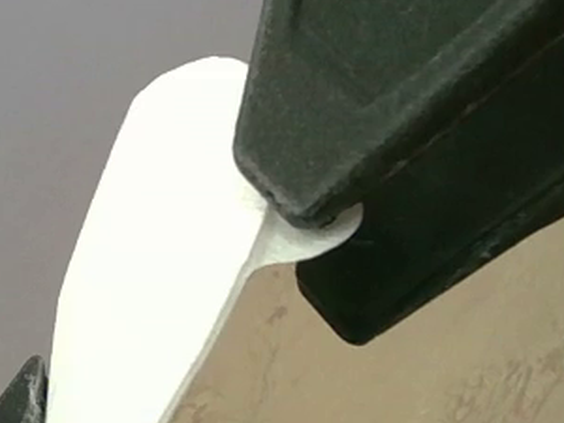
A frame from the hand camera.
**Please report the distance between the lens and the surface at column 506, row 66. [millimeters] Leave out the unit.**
80

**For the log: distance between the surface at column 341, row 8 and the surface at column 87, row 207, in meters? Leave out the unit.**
0.692

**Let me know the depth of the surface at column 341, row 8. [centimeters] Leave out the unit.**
8.3

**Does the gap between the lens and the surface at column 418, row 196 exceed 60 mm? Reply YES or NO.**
YES

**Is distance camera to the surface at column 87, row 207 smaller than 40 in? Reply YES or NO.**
YES

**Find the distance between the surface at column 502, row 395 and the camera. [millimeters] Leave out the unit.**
591

